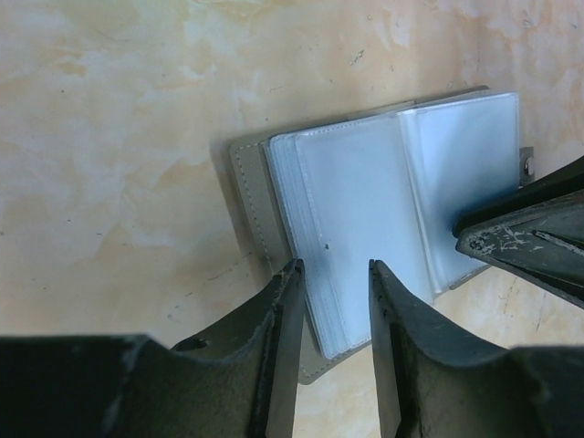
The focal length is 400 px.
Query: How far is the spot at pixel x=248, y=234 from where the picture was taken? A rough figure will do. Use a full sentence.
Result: The spot at pixel x=248, y=234 has a depth from the camera of 16 cm.
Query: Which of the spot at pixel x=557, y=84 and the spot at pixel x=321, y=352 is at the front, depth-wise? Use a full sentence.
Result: Between the spot at pixel x=557, y=84 and the spot at pixel x=321, y=352, the lens is nearest to the spot at pixel x=321, y=352.
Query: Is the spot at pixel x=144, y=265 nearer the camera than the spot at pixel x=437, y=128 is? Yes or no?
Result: yes
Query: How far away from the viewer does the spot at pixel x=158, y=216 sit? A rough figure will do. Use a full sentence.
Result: The camera depth at the spot at pixel x=158, y=216 is 15 cm.
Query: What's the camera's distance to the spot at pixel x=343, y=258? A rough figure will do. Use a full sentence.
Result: The distance between the lens and the spot at pixel x=343, y=258 is 17 cm.
